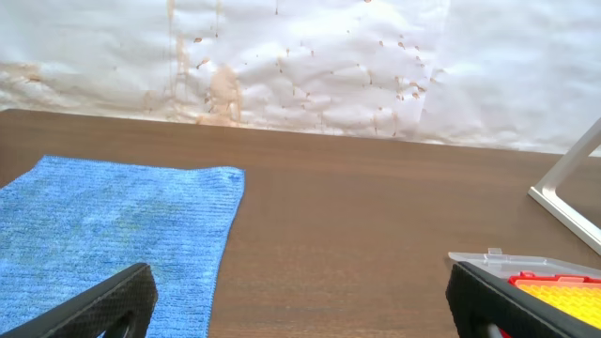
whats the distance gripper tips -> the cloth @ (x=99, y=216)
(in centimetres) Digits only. 34.4
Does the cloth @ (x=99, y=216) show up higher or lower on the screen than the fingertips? higher
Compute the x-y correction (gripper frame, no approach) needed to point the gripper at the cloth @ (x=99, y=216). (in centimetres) 24.2 to the left, 13.2 down
